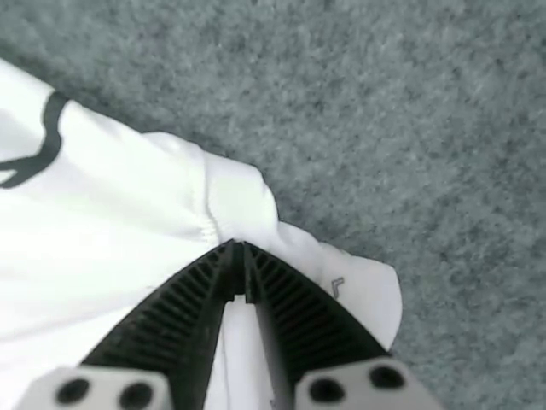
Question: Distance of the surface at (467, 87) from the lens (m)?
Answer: 0.11 meters

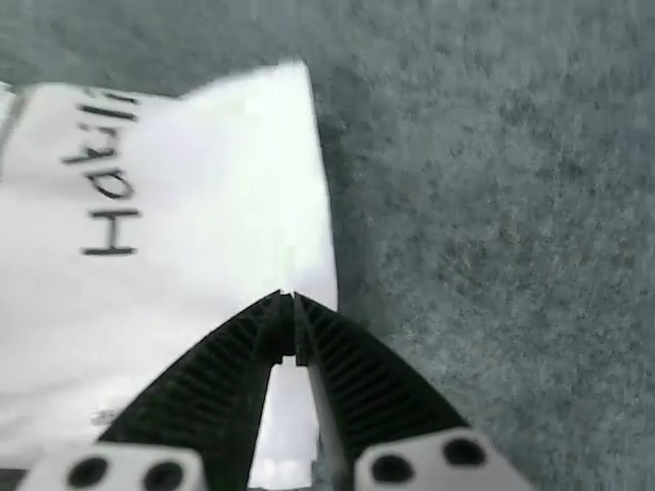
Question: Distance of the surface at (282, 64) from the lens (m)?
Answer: 0.19 meters

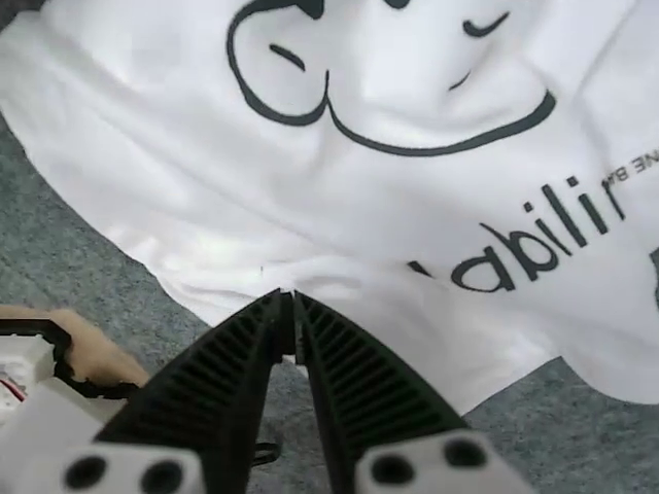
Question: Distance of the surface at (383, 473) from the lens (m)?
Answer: 0.07 meters

